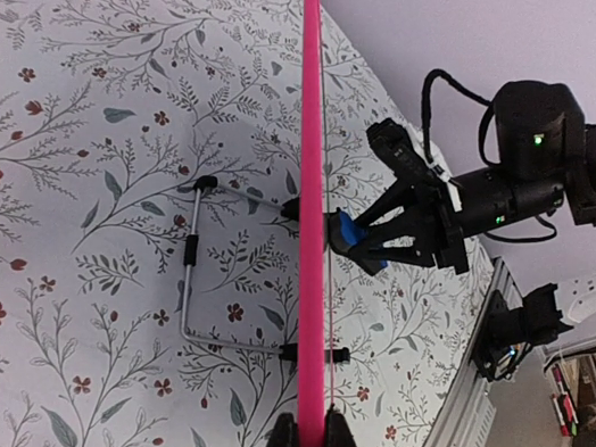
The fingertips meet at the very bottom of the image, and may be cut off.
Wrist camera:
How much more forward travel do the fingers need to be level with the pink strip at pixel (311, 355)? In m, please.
0.006
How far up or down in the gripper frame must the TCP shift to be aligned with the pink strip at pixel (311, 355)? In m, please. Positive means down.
-0.021
